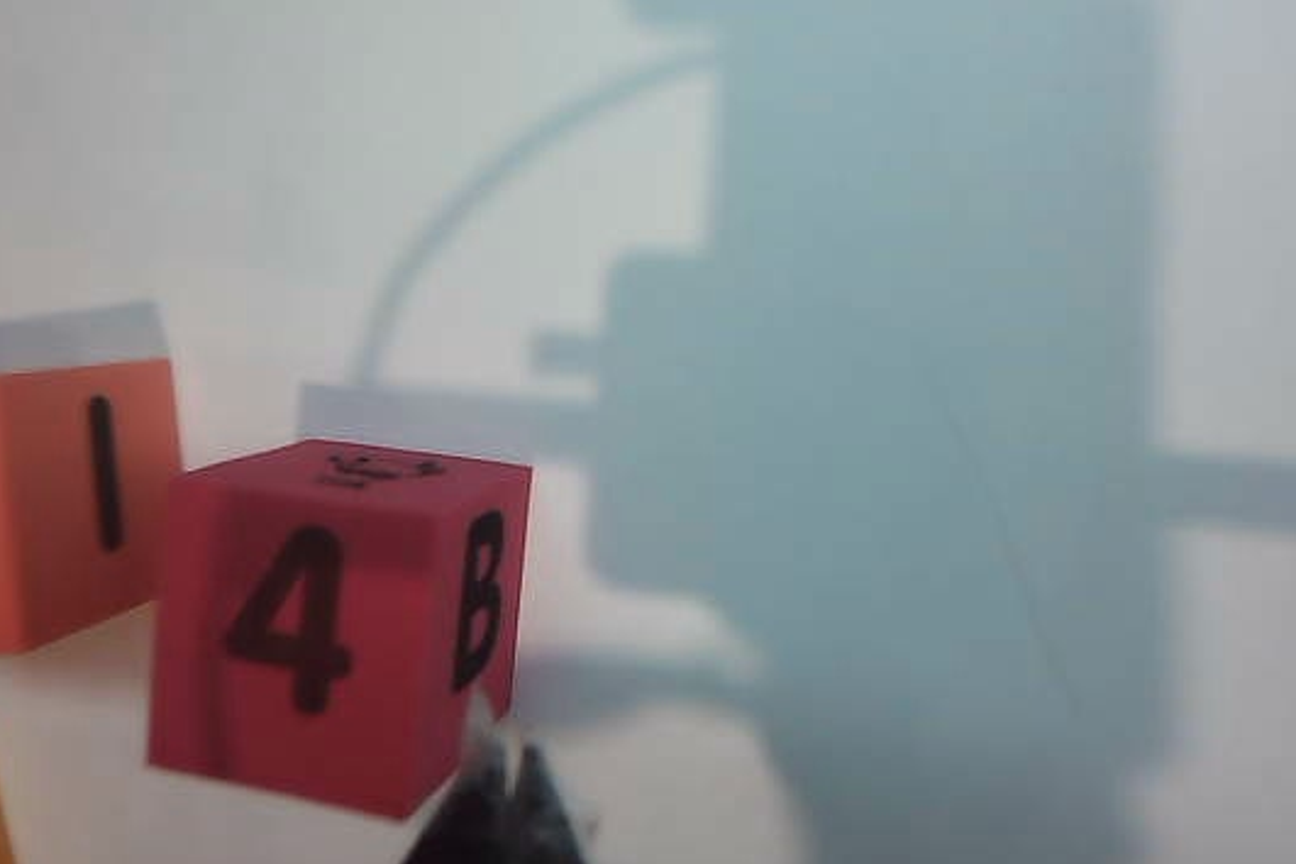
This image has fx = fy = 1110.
1. Not the length, the width: how wide is the red cube at (338,621)?
roughly 6.8 cm
2. Please tell me the depth of the red cube at (338,621) as seen from the camera.
roughly 18.1 cm
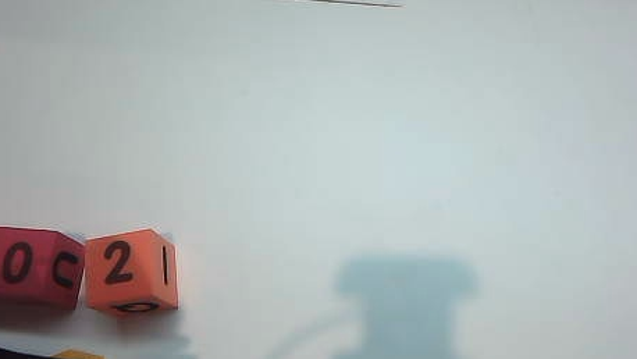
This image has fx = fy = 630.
3. Not the length, the width: how wide is the orange cube at (131,273)?
roughly 6.6 cm
4. Please tell me the depth of the orange cube at (131,273) as seen from the camera.
roughly 45.4 cm
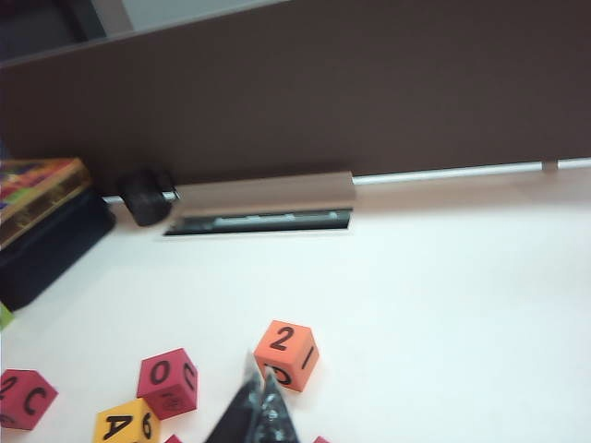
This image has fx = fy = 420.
5. Please tell me the depth of the orange cube at (287,353) as seen from the camera.
roughly 45.4 cm
